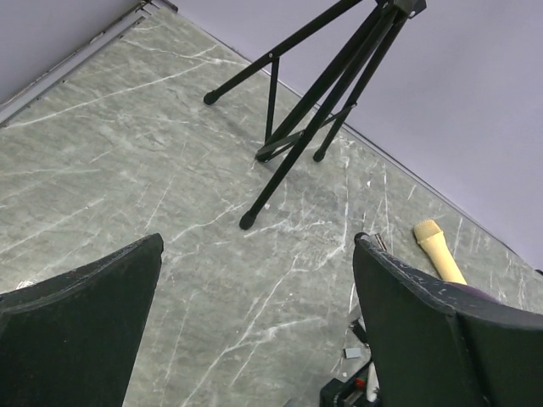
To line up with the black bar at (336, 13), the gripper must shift right.
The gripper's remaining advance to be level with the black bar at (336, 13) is 29.8 cm.
